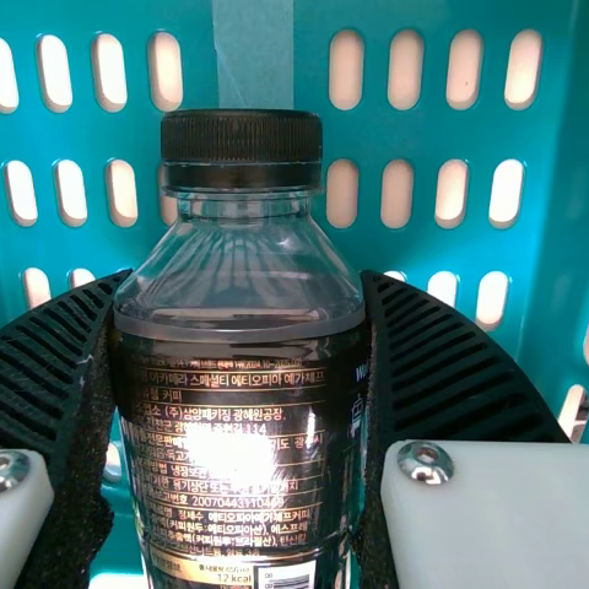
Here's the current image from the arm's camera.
Suppose the image is cut in two down the middle and only the right piece is saved. Is the part of the basket at (x=497, y=131) in the saved piece? Format: JSON Answer: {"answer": "yes"}
If you kept only the pixel columns with index above width / 2, would the part of the basket at (x=497, y=131) still be visible? Format: JSON Answer: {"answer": "yes"}
